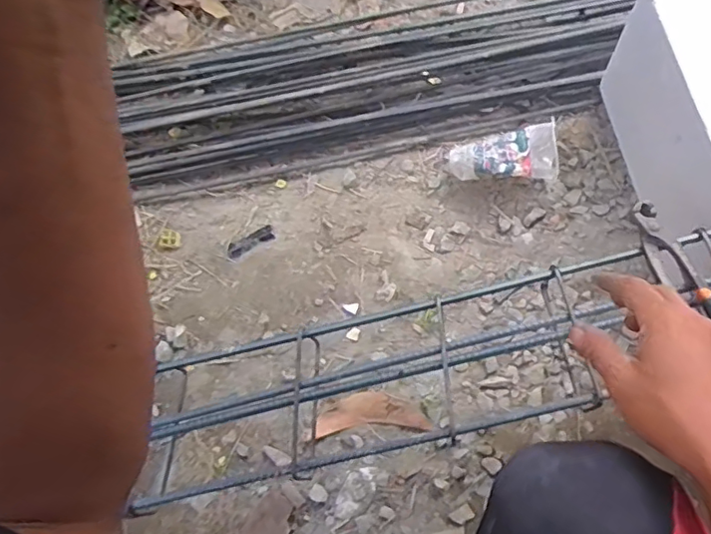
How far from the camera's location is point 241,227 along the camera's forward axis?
0.845 meters

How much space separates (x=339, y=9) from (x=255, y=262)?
50.2 cm

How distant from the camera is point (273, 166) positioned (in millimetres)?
873

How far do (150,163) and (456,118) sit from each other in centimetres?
48.3

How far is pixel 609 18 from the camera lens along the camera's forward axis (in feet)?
3.013

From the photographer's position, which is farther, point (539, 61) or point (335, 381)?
point (539, 61)

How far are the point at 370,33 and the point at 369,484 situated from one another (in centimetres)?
71.0

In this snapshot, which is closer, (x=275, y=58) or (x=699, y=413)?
(x=699, y=413)

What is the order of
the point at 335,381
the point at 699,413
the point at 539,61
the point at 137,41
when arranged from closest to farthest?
the point at 699,413
the point at 335,381
the point at 539,61
the point at 137,41

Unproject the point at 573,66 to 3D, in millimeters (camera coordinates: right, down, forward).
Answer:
(356, -327, 889)

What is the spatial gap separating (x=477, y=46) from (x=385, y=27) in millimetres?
159

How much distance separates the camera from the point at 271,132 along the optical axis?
0.883m

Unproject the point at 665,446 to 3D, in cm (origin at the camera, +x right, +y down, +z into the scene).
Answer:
(17.6, 10.2, 30.4)

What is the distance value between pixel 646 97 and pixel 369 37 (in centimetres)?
45.5

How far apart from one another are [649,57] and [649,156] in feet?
0.421

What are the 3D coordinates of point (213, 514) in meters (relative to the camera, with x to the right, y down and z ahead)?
(-0.172, 0.303, 0.698)

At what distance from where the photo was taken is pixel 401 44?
93.6cm

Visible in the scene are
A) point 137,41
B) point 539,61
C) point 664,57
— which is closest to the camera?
point 664,57

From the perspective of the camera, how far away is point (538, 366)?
718 millimetres

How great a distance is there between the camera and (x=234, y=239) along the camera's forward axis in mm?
838

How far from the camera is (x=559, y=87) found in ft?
2.884

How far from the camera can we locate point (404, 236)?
0.813m

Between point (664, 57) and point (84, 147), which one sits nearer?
point (84, 147)
